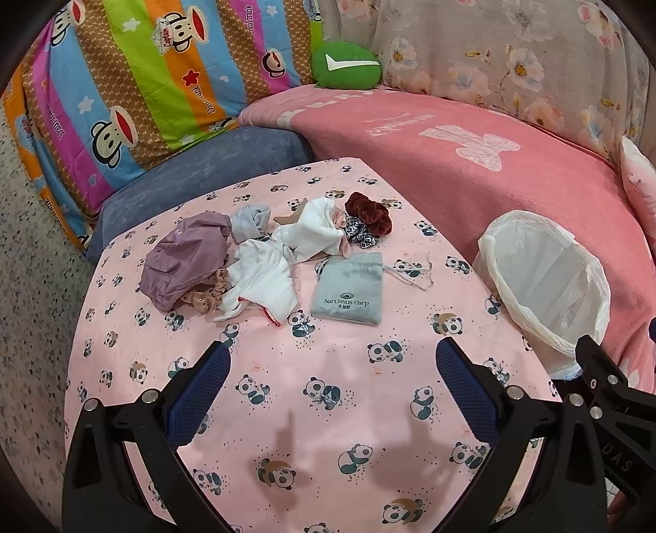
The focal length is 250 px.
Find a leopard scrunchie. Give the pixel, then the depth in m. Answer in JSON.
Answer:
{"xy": [359, 236], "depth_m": 0.328}

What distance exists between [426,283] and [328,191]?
250mm

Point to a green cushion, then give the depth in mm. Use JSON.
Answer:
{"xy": [347, 66], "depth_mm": 926}

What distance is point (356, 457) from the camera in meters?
0.171

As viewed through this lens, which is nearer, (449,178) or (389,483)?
(389,483)

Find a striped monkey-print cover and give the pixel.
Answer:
[144, 82]

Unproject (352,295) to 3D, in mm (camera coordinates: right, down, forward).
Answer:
(21, 29, 275)

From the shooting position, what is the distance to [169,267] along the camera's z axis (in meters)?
0.259

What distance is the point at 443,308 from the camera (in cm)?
26.2

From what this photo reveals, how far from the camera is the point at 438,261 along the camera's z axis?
1.007 feet

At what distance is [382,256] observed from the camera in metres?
0.305

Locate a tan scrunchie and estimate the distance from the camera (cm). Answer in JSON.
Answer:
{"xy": [205, 297], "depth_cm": 25.8}

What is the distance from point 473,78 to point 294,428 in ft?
3.940

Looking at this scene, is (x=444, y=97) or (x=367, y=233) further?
(x=444, y=97)

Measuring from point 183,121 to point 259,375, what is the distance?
95.2cm

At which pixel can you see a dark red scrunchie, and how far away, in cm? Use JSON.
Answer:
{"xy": [367, 213], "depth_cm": 31.7}

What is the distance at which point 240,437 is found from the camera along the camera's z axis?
18.5 cm

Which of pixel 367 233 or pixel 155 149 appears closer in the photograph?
pixel 367 233

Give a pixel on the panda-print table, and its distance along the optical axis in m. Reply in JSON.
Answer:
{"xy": [320, 377], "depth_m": 0.226}

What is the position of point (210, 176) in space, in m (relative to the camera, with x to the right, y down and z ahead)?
(-0.341, -0.255, 0.605)

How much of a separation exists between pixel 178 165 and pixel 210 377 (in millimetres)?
894

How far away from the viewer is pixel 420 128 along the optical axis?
536 millimetres

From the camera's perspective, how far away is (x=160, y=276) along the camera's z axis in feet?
0.857
